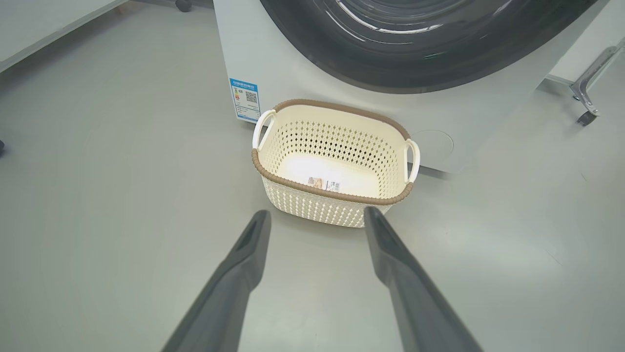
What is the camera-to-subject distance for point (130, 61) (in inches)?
28.97

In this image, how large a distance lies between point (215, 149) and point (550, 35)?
2.004ft

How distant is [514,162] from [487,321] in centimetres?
46.7

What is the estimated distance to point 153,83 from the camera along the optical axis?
2.246 feet

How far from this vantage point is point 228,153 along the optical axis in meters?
0.562

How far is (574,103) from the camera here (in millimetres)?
896

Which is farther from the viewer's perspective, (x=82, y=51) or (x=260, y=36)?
(x=82, y=51)

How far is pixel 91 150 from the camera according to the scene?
527 millimetres

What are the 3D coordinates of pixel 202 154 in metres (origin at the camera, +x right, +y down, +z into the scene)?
(-0.256, -0.042, 0.552)

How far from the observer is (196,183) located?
50.6cm

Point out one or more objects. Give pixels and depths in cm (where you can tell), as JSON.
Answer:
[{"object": "blue label sticker", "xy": [244, 99], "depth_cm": 54.7}, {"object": "basket", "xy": [332, 193], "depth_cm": 34.5}, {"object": "white washing machine", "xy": [292, 73], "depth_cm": 46.1}, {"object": "glossy black washing machine door", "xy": [415, 63], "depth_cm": 36.3}, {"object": "caster", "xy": [587, 119]}]

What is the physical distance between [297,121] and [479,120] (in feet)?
1.153

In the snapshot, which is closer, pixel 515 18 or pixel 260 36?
pixel 515 18

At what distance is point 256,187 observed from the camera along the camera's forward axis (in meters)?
0.514

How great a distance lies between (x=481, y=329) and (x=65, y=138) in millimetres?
952

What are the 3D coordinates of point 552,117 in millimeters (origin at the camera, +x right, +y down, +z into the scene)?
(868, -202, 830)

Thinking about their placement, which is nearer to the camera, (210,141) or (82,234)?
(82,234)

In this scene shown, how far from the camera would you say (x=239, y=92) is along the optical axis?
1.755 feet
